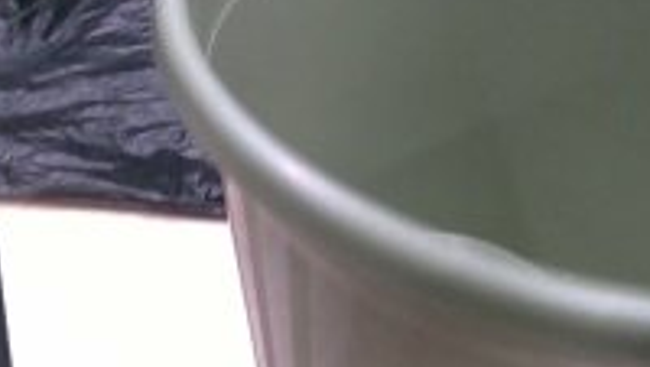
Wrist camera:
Give me the range from the camera to the surface at column 433, row 82. Give it in millimeters. Just the number.
296
For my depth test, please say which of the bin located at column 573, row 147 and the surface at column 287, row 264 is the farther object.
bin located at column 573, row 147
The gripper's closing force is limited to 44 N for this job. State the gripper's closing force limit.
The closing force limit is 44 N.
Check the photo: how much farther is the bag located at column 37, row 92 than the surface at column 115, row 293 (millimeters)? Just the number.
93
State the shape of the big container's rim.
Curved and rounded
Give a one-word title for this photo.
Container
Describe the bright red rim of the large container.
The container's rim is not red; it is a pale grayish green.
Work out which of the surface at column 271, row 14 and the surface at column 472, row 86 is closer to the camera.
surface at column 271, row 14
